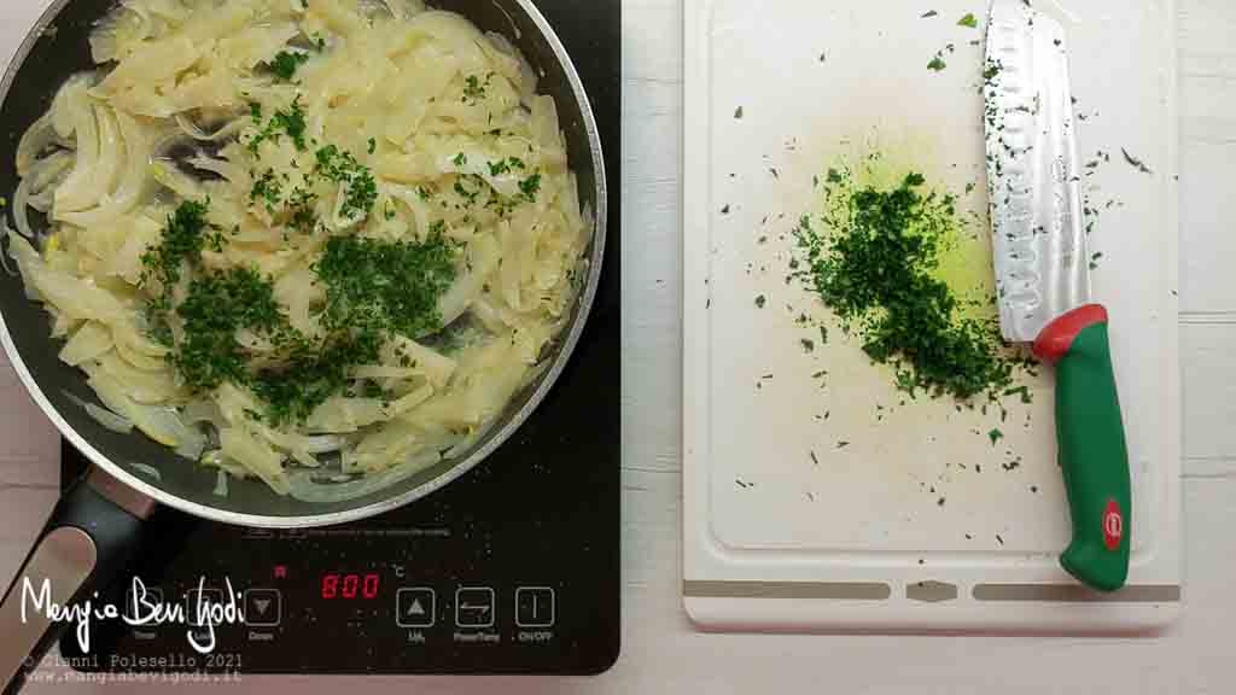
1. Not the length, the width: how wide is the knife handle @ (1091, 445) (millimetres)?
The knife handle @ (1091, 445): about 31 mm.
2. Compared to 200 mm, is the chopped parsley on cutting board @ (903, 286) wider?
No.
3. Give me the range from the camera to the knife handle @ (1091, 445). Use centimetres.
It's about 67.2 cm away.
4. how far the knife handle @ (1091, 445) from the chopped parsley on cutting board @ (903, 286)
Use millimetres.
Approximately 117 mm.
